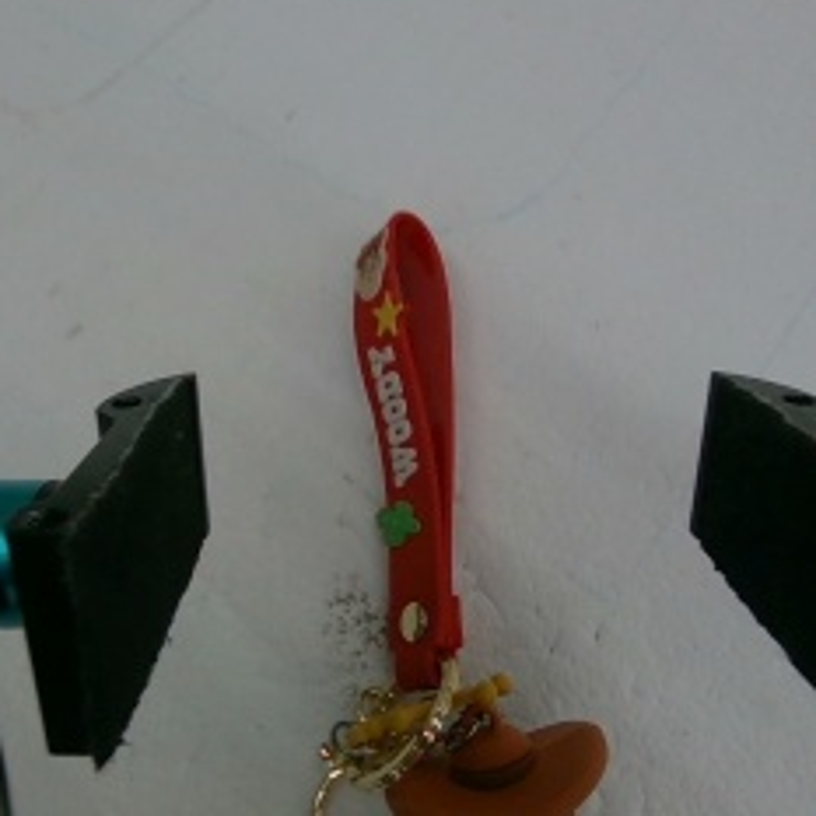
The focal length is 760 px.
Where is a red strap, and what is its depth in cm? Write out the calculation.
Position in the image: (404, 330)
Endpoints: (397, 215), (420, 687)
Size in the image = sqrt((420 - 397)^2 + (687 - 215)^2) = 473 px
True size: about 10.7 cm
Distance = focal length * true size / size in the image = 760 * 10.7 / 473 = 17.2 cm
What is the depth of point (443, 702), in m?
0.14
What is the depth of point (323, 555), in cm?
17.4
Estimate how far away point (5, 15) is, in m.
0.25
